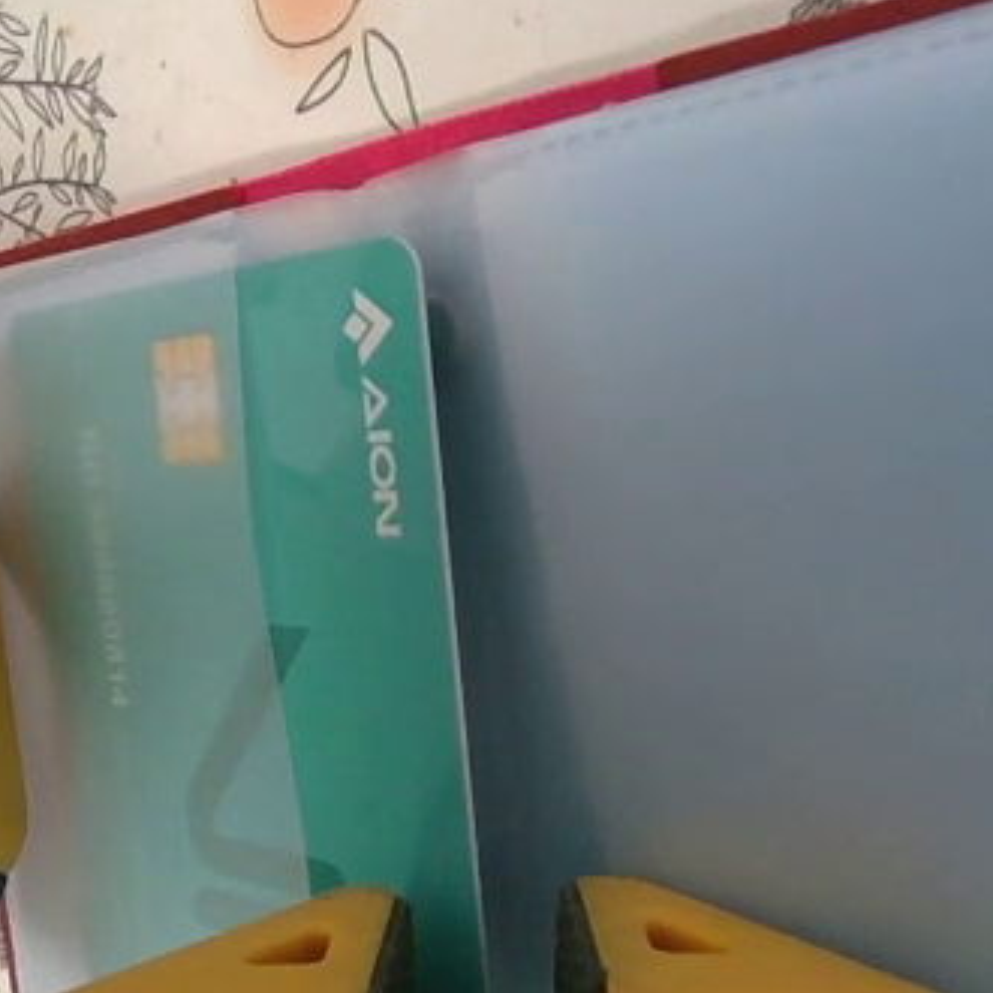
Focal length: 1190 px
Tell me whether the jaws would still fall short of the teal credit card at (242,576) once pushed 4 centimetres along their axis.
No

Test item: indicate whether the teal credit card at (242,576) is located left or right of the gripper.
left

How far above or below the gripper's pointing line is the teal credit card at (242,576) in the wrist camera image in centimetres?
up by 2.0

